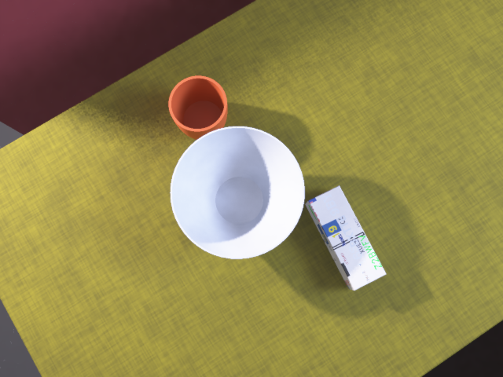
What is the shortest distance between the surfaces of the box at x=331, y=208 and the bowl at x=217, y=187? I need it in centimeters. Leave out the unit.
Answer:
3
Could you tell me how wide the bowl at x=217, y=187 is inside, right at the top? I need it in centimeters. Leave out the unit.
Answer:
16
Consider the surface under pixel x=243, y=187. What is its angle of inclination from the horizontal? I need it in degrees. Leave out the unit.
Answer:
0
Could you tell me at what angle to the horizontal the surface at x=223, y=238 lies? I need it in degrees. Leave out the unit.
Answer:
58
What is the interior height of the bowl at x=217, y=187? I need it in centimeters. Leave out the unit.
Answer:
8
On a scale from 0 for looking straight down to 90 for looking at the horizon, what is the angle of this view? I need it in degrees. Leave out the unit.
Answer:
10
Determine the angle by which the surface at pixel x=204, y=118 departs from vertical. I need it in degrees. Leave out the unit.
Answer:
90
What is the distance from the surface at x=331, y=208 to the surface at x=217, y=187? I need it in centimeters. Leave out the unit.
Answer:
16
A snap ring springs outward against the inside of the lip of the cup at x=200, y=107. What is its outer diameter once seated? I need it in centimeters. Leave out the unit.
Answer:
7
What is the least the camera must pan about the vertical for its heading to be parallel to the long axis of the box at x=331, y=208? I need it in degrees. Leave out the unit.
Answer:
26
